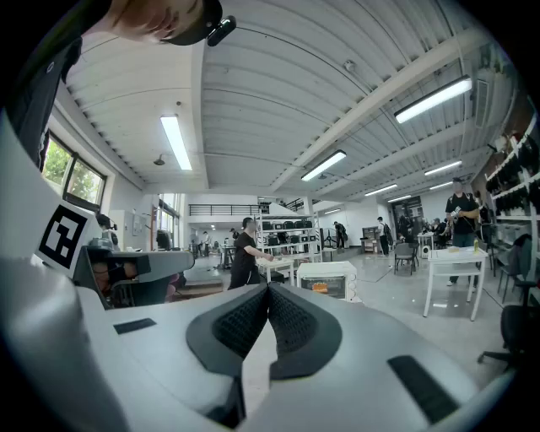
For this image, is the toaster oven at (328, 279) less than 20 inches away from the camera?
No.
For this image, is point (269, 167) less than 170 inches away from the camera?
Yes.
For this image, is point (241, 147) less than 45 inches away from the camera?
No.
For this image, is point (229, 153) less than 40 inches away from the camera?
No.
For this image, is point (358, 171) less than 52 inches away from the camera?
No.
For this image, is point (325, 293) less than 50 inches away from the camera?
Yes.
